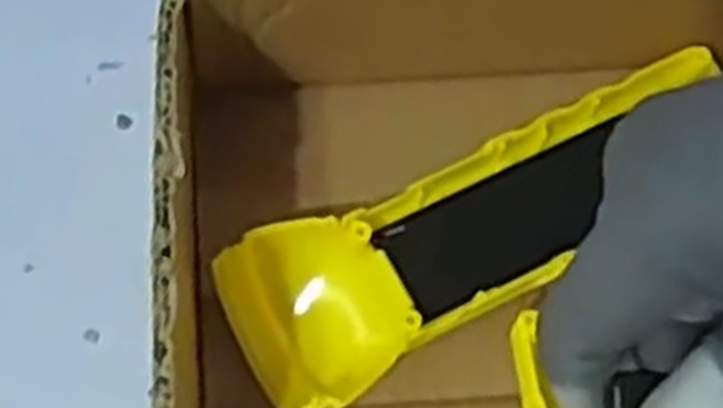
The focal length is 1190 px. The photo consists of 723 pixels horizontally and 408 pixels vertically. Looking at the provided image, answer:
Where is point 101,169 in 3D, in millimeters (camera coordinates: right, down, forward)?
(-73, -10, 328)

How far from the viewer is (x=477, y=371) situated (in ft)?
1.13

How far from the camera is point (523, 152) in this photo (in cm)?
35.2

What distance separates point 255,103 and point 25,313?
9.5 centimetres

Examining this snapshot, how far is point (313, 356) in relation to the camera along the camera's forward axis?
329 mm

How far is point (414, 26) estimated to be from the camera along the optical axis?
1.126ft

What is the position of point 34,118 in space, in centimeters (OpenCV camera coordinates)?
(-9.3, -2.4, 33.3)

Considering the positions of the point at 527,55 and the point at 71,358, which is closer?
the point at 71,358

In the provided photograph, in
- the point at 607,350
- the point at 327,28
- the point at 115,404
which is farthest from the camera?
the point at 327,28

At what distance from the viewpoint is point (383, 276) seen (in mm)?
336

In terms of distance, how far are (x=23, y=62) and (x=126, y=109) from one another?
0.113 feet

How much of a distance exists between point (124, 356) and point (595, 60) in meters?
0.17

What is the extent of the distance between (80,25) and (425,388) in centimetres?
14.5

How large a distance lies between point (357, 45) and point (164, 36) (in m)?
0.07

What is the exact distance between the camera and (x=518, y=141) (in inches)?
13.78

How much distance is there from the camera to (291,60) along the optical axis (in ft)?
1.16

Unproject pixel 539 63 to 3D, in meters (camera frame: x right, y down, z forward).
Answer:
(0.055, -0.044, 0.370)

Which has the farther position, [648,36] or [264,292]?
[648,36]

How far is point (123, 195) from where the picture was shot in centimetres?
32.5

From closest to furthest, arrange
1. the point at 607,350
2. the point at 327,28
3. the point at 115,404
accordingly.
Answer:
the point at 607,350
the point at 115,404
the point at 327,28

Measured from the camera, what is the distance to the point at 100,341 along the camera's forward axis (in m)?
0.31
